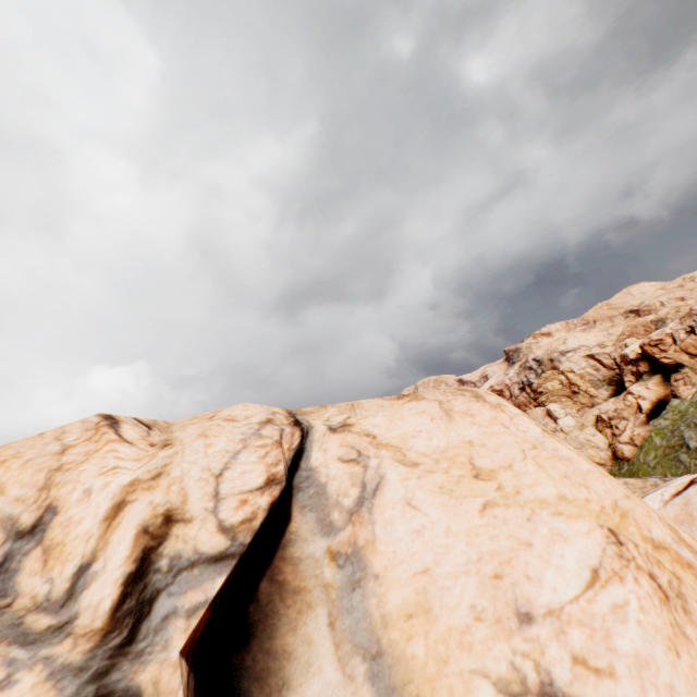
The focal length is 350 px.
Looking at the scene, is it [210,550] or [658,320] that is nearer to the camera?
[210,550]

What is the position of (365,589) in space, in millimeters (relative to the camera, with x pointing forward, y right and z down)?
(5488, 266, 3799)

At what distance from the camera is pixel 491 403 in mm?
10648

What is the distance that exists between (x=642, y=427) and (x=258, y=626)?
4312cm

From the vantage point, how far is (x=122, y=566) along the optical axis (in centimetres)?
415

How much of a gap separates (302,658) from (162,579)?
227 centimetres

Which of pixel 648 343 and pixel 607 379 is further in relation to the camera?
pixel 607 379

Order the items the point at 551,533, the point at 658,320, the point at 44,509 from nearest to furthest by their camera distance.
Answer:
1. the point at 44,509
2. the point at 551,533
3. the point at 658,320

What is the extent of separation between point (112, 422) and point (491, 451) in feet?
26.3

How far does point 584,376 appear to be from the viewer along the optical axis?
47812 millimetres

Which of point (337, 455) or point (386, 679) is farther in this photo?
point (337, 455)

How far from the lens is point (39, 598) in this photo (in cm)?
394

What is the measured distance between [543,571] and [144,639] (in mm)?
5874

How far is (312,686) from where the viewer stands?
4.57m

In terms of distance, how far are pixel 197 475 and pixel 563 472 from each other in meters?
7.57

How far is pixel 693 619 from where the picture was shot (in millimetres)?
5508

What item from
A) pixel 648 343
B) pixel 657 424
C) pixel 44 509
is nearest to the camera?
pixel 44 509

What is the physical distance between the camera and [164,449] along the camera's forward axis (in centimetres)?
598

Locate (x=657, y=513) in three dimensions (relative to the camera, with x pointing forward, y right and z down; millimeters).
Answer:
(7562, 6700, 3580)

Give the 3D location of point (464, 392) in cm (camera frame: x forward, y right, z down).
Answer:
(1124, 374, 142)

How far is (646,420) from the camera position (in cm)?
3534

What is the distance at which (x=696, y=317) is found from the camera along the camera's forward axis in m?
34.8

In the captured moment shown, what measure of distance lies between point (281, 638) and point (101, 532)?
9.30ft
